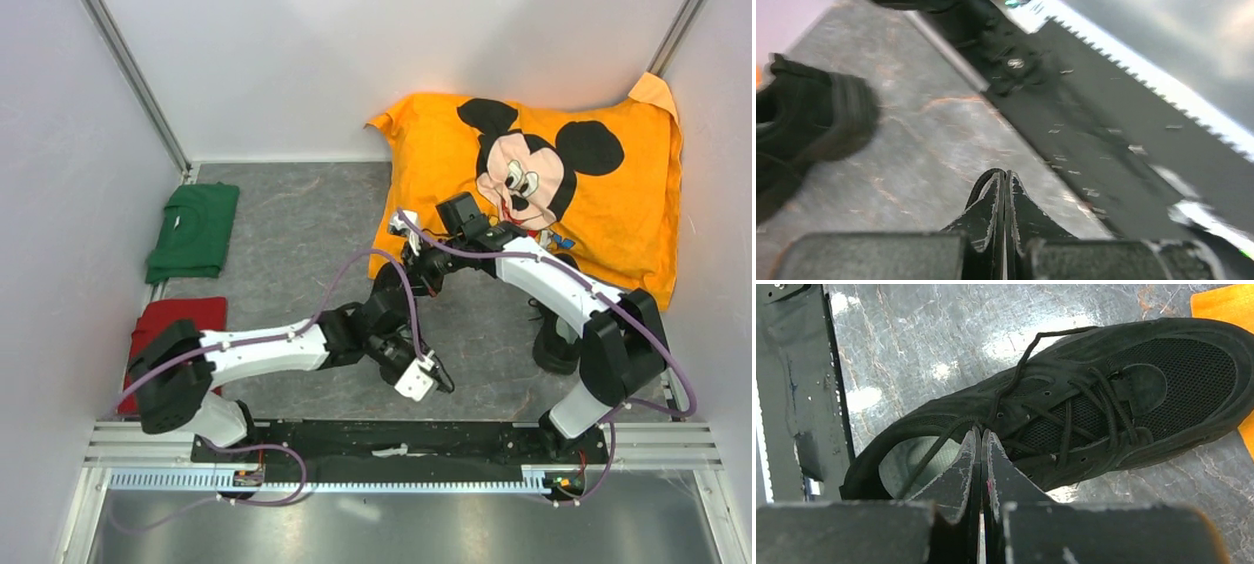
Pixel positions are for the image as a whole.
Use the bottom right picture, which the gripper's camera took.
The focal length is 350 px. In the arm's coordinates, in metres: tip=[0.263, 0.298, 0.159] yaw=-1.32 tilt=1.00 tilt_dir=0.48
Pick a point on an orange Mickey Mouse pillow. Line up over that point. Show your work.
Orange Mickey Mouse pillow: at (1237, 304)
Going straight down, the gripper lands at: (1010, 438)
Gap right in the image ≈ 0.140 m
Gap up in the image ≈ 0.089 m
Image right, in the arm's axes = (cos(yaw), sin(yaw)) = (cos(-1.32), sin(-1.32)) = (0.248, -0.969)
Image up, in the arm's axes = (-sin(yaw), cos(yaw)) = (0.969, 0.248)
Move = gap right × image right + gap up × image up = 0.140 × (0.248, -0.969) + 0.089 × (0.969, 0.248) = (0.121, -0.114) m
Target = tip + move = (0.263, 0.298) + (0.121, -0.114) = (0.384, 0.184) m
Length of the move = √(0.121² + (-0.114)²) = 0.166 m
Lined up to begin with (within 0.02 m)? 0.166 ≥ 0.02, so no
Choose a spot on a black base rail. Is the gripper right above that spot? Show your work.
Black base rail: at (781, 340)
Going straight down, the gripper lands at: (1010, 438)
Gap right in the image ≈ -0.302 m
Gap up in the image ≈ 0.108 m
Image right, in the arm's axes = (cos(yaw), sin(yaw)) = (cos(-1.32), sin(-1.32)) = (0.248, -0.969)
Image up, in the arm's axes = (-sin(yaw), cos(yaw)) = (0.969, 0.248)
Move = gap right × image right + gap up × image up = -0.302 × (0.248, -0.969) + 0.108 × (0.969, 0.248) = (0.030, 0.319) m
Target = tip + move = (0.263, 0.298) + (0.030, 0.319) = (0.293, 0.617) m
Length of the move = √(0.030² + 0.319²) = 0.320 m
Lined up (within 0.02 m)? 0.320 ≥ 0.02, so no
